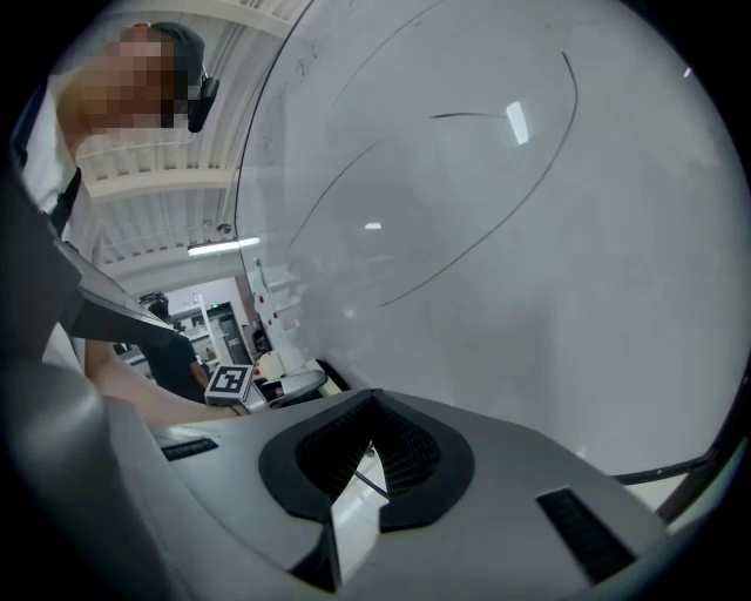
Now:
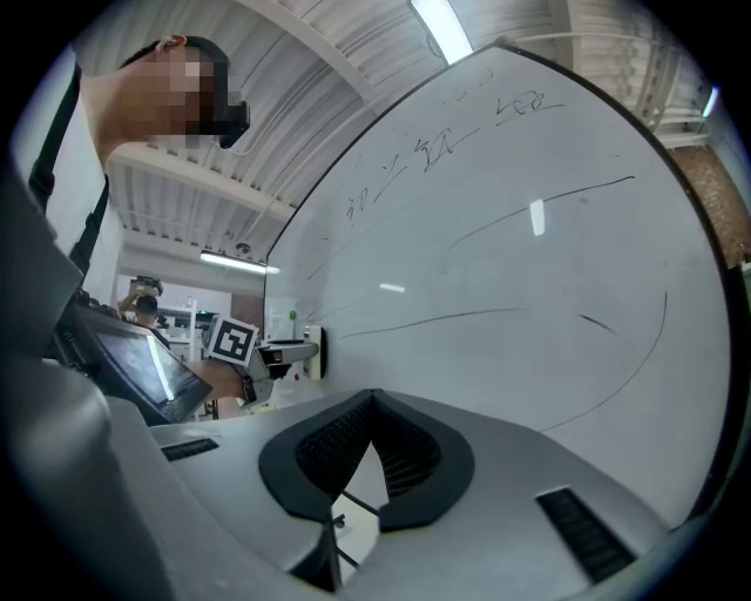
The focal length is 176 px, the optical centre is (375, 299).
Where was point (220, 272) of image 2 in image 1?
[213, 261]
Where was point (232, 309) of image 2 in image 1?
[240, 291]
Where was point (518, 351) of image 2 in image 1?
[370, 178]
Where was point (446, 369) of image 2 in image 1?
[328, 234]
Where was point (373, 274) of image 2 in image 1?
[279, 183]
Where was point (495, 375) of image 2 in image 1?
[360, 216]
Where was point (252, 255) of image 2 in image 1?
[237, 232]
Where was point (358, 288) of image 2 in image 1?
[275, 203]
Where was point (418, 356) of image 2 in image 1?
[312, 235]
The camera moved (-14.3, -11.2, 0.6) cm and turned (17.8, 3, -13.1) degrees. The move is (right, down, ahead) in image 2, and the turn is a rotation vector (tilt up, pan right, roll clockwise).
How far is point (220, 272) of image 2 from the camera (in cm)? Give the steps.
Match in image 1: (213, 261)
Lens distortion: too large to triangulate
Depth ≈ 274.2 cm
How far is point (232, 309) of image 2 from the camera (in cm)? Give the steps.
Match in image 1: (240, 291)
Lens distortion: too large to triangulate
Depth ≈ 469.6 cm
